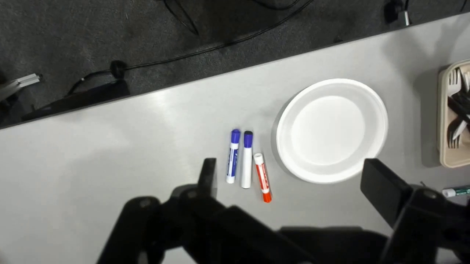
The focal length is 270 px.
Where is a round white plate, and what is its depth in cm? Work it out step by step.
Position in the image: (332, 131)
Opposite edges: (287, 169), (374, 91)
Apparent span = sqrt((374 - 287)^2 + (169 - 91)^2) = 117 px
Actual span ≈ 22.4 cm
Distance = focal length * actual span / apparent span = 270 * 22.4 / 117 = 51.7 cm
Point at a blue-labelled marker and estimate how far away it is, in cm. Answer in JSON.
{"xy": [232, 157], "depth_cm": 56.1}
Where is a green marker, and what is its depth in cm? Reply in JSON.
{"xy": [457, 191], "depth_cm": 61.0}
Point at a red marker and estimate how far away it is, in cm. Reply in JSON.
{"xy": [263, 178], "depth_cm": 57.6}
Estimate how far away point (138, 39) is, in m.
1.241
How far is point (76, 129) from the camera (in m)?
0.541
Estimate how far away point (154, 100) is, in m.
0.526
